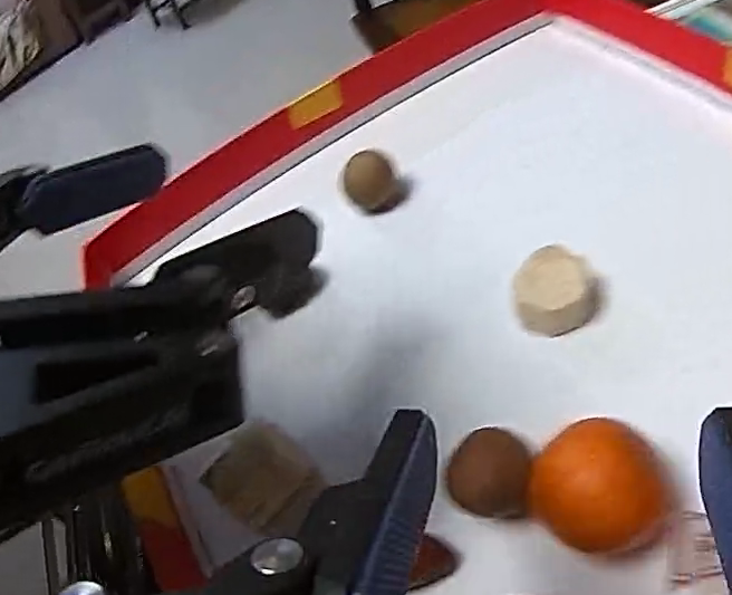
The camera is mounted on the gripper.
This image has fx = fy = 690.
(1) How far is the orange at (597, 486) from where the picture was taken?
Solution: ~0.143 m
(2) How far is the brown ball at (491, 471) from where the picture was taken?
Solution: ~0.164 m
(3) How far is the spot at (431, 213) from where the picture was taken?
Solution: ~0.260 m
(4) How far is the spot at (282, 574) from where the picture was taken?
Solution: ~0.077 m
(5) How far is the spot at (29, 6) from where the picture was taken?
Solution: ~3.630 m
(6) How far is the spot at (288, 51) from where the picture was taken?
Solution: ~2.489 m
